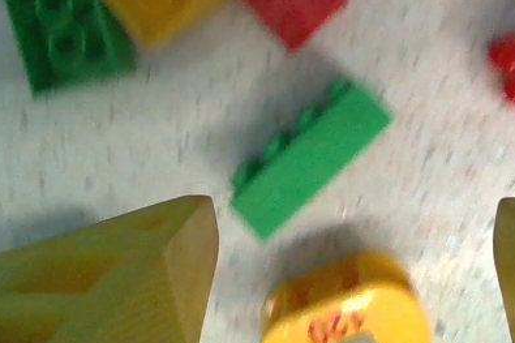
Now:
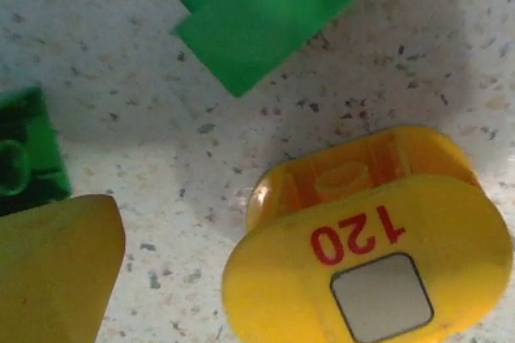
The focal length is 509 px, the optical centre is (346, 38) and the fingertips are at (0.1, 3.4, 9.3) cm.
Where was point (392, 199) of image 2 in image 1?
[357, 299]
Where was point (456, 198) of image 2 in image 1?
[395, 296]
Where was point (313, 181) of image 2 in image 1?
[307, 291]
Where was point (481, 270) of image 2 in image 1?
out of view
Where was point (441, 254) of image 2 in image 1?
[388, 334]
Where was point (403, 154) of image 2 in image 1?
[362, 269]
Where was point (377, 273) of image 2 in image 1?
out of view
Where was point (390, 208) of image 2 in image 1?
[356, 305]
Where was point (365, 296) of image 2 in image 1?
out of view
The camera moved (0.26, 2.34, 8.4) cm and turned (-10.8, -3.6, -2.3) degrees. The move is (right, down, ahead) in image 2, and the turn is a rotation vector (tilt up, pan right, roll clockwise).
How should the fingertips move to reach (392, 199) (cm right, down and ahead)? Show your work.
Match in image 1: (357, 299)
Lens distortion: small
With the camera's turn undone = (357, 299) rotated by (10.8, 3.6, 2.3) degrees = (379, 189)
Disparity in x = 379 − 392 = -13 px
Pixels from centre = 379 − 346 = 33 px
Depth = (focal length × move right − pixels from centre × move ahead) ÷ disparity = (509 × 0.26 − 33 × 8.4) ÷ (-13) = (132.34 − 277.2) ÷ (-13) = -144.86 ÷ (-13) = 11.1 cm
Right of the camera = (x − centre x) × depth ÷ focal length = (392 − 346) × 11.1 ÷ 509 = 1.0 cm
Down from the camera = (y − centre y) × depth ÷ focal length = (199 − 38) × 11.1 ÷ 509 = 3.5 cm
Offset = (right, down, depth) − fingertips = (1.0, 3.5, 11.1) − (0.1, 3.4, 9.3) = (0.9, 0.1, 1.8) cm
Between the fingers? no
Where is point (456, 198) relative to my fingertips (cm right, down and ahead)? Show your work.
Match in image 1: (395, 296)
Lens distortion: small
With the camera's turn undone = (395, 296) rotated by (10.8, 3.6, 2.3) degrees = (415, 188)
Disparity in x = 415 − 456 = -41 px
Pixels from centre = 415 − 346 = 69 px
Depth = (focal length × move right − pixels from centre × move ahead) ÷ disparity = (509 × 0.26 − 69 × 8.4) ÷ (-41) = (132.34 − 579.6) ÷ (-41) = -447.26 ÷ (-41) = 10.9 cm
Right of the camera = (x − centre x) × depth ÷ focal length = (456 − 346) × 10.9 ÷ 509 = 2.4 cm
Down from the camera = (y − centre y) × depth ÷ focal length = (198 − 38) × 10.9 ÷ 509 = 3.4 cm
Offset = (right, down, depth) − fingertips = (2.4, 3.4, 10.9) − (0.1, 3.4, 9.3) = (2.3, 0.0, 1.6) cm
Between the fingers? maybe
